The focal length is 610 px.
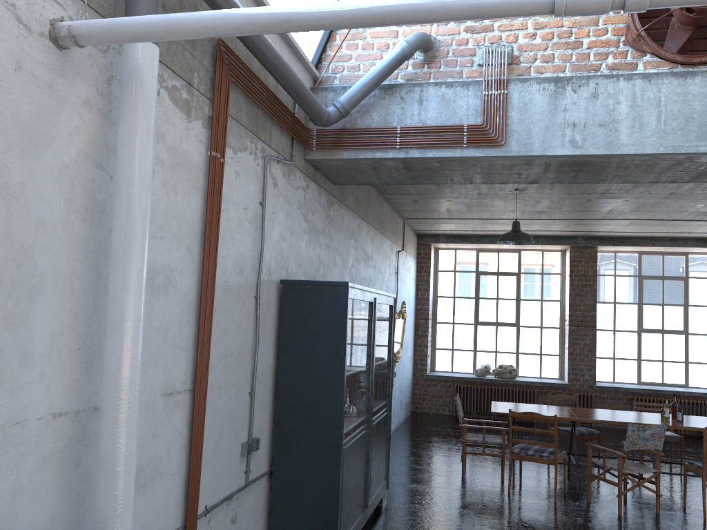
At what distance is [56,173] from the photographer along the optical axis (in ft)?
8.05

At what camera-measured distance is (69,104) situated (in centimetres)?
252

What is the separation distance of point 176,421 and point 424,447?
693cm

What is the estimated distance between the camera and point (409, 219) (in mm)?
11632

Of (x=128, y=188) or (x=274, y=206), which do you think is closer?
(x=128, y=188)

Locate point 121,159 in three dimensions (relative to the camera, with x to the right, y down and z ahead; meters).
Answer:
(-0.97, -0.44, 2.56)

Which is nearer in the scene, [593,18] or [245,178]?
[245,178]

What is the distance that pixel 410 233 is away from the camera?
40.9 feet

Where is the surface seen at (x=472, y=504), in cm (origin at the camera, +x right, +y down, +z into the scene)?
(133, 266, 681)

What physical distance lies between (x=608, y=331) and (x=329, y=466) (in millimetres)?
10368

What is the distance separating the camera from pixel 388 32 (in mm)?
5577

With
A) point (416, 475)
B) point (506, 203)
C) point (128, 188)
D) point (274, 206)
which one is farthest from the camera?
point (506, 203)

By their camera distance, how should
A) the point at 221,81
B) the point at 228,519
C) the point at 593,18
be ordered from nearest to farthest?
1. the point at 221,81
2. the point at 228,519
3. the point at 593,18

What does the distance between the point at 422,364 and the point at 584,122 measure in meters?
9.03

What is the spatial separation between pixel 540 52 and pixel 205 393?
3932mm

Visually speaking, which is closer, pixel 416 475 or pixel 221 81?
pixel 221 81

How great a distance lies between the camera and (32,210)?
2.33m

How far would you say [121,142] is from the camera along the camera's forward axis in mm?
2571

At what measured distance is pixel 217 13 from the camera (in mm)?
2258

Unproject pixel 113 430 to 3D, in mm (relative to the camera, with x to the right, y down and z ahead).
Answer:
(-964, 665, 2461)

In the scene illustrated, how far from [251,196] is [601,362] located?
36.5 feet

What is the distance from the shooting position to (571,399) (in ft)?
30.5

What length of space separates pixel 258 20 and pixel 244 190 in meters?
2.13
